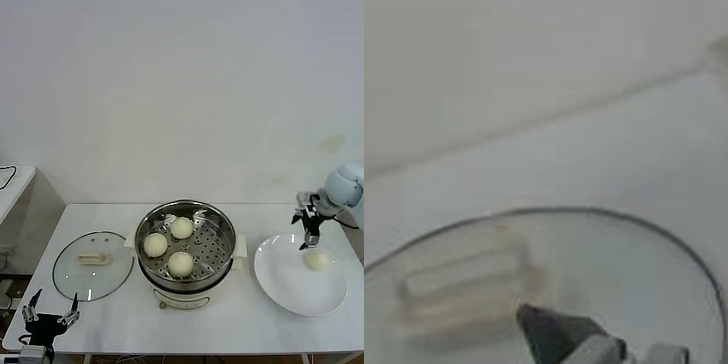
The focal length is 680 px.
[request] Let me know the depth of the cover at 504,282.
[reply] About 41.3cm from the camera.
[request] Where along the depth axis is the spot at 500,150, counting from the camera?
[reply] It's 67.5cm away.
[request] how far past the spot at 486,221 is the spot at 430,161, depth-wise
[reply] Roughly 12.8cm.
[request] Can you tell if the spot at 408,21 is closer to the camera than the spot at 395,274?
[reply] no
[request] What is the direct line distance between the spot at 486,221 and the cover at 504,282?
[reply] ~15.6cm
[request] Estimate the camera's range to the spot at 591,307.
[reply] 45.2cm.
